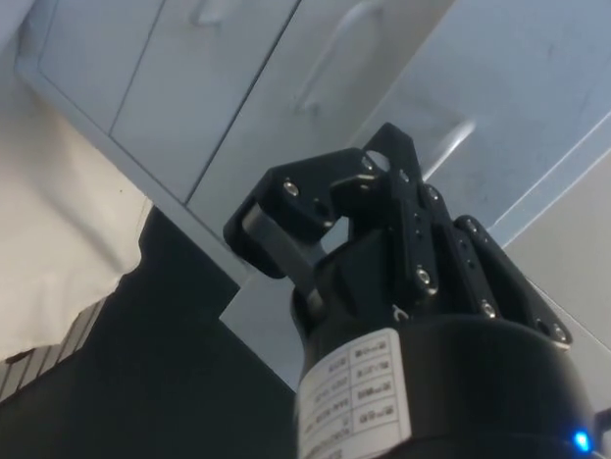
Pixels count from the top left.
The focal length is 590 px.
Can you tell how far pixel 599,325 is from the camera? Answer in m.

Approx. 1.180 metres

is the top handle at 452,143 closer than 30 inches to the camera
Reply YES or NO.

YES

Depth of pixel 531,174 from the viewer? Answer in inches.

Approx. 10.8 inches

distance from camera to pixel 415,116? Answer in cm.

Approx. 28.2 centimetres

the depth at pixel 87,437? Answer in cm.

Approx. 101.7 centimetres

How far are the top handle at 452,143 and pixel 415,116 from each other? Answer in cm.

Approx. 2.2 centimetres

